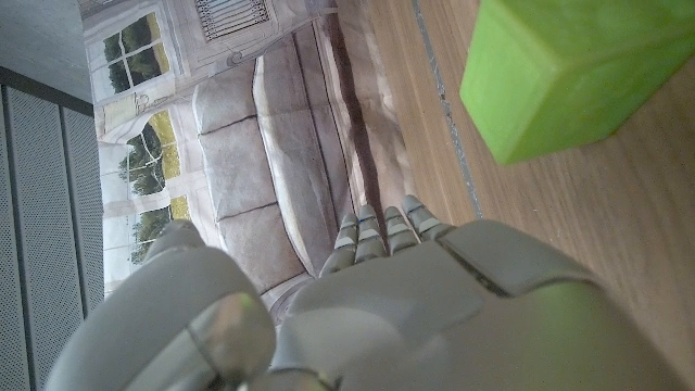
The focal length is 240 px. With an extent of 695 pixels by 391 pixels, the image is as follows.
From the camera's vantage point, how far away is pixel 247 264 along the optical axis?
1.763 ft

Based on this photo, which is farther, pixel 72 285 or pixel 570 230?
pixel 72 285

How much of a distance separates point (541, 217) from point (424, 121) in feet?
0.820

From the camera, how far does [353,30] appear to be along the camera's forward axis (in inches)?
23.37

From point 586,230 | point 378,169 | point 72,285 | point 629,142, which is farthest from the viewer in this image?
point 72,285

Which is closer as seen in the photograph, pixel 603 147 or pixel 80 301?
pixel 603 147

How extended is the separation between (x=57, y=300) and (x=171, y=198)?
41.59 inches

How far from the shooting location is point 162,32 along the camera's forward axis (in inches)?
26.99

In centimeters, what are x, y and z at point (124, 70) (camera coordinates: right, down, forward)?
(-62.7, -34.9, 69.5)

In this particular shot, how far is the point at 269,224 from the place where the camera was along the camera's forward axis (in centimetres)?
54.0

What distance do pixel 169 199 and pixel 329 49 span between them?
49.9cm

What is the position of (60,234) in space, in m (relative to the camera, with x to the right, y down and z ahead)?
(-1.306, 0.136, 1.120)

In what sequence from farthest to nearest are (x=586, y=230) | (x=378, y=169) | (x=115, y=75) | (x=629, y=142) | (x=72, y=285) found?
(x=72, y=285), (x=115, y=75), (x=378, y=169), (x=586, y=230), (x=629, y=142)

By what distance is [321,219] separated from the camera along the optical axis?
557mm

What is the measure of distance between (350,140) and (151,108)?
0.517 m

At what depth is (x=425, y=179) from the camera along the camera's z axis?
470 mm

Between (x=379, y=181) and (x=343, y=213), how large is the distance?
108 millimetres

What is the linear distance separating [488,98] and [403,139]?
1.489 ft

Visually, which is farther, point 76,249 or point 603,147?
point 76,249

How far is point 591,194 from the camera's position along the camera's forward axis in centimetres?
14.0

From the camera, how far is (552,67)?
87 millimetres

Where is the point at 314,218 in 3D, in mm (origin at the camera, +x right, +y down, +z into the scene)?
(-64, 35, 552)

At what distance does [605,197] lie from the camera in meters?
0.132
